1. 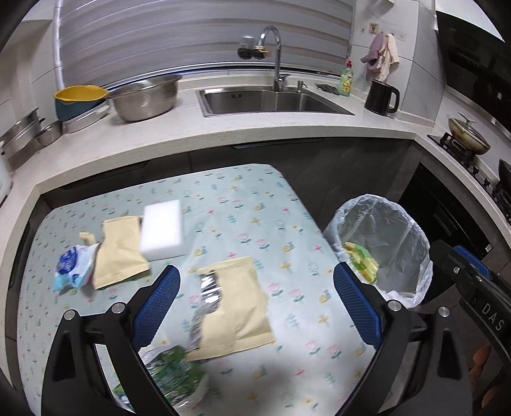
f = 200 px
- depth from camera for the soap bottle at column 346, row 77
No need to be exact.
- 85 centimeters
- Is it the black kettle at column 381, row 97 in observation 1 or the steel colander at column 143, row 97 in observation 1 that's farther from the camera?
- The black kettle
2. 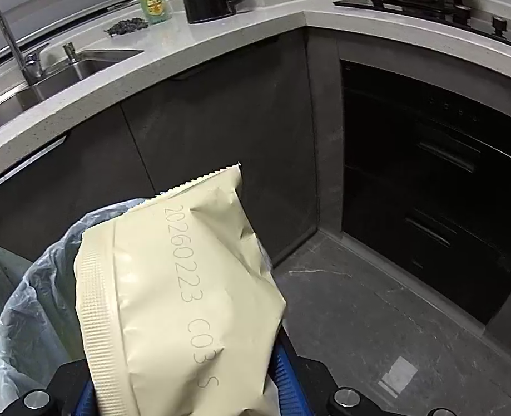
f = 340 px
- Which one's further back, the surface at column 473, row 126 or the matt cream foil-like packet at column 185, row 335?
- The surface at column 473, row 126
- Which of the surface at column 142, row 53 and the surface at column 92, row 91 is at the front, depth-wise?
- The surface at column 92, row 91
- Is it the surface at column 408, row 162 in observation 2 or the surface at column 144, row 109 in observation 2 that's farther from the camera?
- The surface at column 408, row 162 in observation 2
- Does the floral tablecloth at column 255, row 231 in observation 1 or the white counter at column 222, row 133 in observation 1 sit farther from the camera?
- The white counter
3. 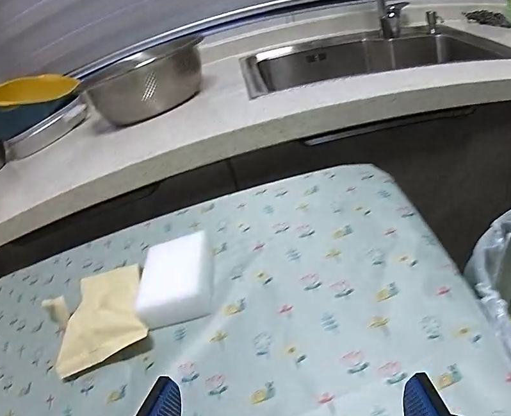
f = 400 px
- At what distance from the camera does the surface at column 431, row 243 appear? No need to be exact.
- 35 centimeters
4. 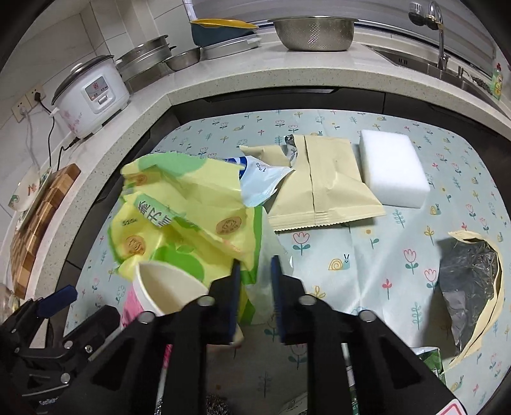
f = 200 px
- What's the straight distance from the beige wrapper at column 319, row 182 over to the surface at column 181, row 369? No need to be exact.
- 17 centimeters
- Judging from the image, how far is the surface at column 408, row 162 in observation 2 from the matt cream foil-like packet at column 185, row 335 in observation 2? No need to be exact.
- 84 centimeters
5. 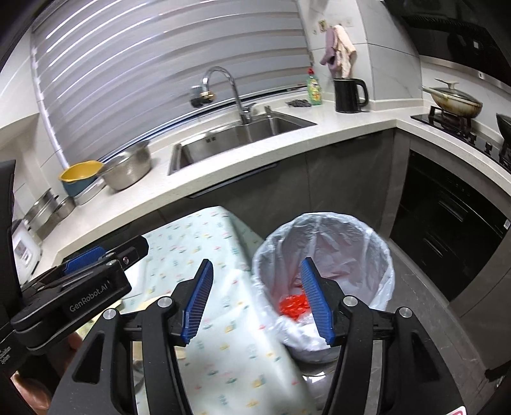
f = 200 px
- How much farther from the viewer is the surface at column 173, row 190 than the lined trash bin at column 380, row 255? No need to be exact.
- 23 centimeters
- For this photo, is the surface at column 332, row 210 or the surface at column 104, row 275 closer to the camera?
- The surface at column 104, row 275
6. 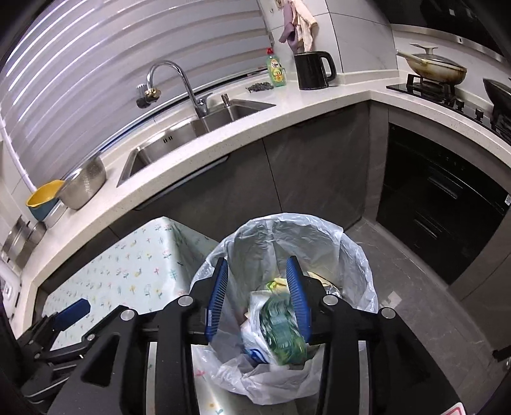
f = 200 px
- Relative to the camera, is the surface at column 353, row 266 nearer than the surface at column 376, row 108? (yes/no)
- Yes
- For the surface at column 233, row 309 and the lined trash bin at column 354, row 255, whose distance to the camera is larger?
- The surface at column 233, row 309
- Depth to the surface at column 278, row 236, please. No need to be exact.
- 32 centimeters
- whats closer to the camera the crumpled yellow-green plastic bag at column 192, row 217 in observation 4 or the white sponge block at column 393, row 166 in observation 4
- The crumpled yellow-green plastic bag
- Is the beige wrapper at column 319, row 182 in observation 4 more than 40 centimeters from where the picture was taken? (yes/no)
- No
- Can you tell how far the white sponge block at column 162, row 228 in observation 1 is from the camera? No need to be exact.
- 28 centimeters
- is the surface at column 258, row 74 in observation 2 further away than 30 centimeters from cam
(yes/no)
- Yes
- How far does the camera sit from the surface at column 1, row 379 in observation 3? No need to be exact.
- 37 centimeters
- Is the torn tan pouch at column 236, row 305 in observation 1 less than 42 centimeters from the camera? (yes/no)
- Yes
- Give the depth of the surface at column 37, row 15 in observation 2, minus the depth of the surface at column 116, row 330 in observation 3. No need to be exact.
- 46 centimeters
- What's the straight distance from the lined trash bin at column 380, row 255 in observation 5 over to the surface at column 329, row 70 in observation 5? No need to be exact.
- 108 centimeters
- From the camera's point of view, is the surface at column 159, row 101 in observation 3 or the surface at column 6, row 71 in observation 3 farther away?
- The surface at column 6, row 71 in observation 3
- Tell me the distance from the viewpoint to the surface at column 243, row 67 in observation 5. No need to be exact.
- 88 centimeters
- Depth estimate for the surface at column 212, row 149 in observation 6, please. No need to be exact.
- 46 centimeters
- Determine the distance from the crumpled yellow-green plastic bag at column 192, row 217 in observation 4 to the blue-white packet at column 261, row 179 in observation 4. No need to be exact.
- 8 centimeters
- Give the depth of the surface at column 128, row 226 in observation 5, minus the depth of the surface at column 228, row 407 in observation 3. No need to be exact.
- 27 centimeters
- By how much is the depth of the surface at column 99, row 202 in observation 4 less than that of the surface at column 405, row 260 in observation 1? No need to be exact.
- 9 centimeters
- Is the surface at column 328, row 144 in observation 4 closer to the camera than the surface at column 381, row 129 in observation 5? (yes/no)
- Yes
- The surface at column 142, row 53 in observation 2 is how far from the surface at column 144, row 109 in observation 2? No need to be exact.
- 14 centimeters
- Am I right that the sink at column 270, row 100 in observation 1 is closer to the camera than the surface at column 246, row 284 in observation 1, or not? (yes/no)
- No
